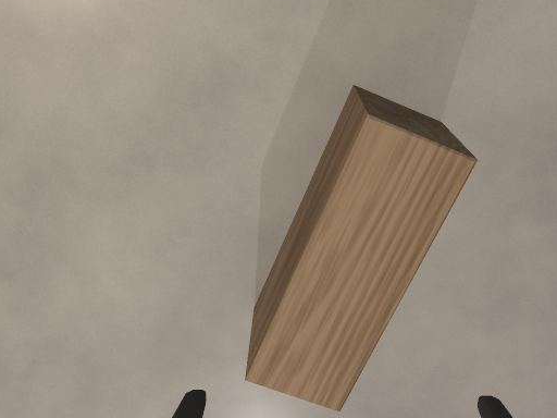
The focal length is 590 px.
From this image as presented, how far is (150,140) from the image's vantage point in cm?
25.4

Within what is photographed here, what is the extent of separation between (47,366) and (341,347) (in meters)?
0.16

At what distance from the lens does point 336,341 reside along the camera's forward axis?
0.732 ft

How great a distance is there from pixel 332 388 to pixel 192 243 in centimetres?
9.0

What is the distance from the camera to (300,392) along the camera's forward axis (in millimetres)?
232

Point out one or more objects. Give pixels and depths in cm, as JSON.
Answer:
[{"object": "block", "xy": [354, 247], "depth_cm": 20.8}]

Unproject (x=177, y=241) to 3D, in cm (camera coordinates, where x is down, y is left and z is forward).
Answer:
(1.5, 4.6, 27.1)

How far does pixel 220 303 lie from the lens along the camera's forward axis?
0.926 feet

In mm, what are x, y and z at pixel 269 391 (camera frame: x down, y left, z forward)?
(92, 5, 301)

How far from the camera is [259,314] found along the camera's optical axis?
10.16 inches

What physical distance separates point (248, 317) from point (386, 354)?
0.07 metres

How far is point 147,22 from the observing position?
23.5 cm

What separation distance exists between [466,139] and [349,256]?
0.268ft

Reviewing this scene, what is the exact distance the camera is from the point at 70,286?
0.922 ft

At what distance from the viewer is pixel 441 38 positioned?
234 mm
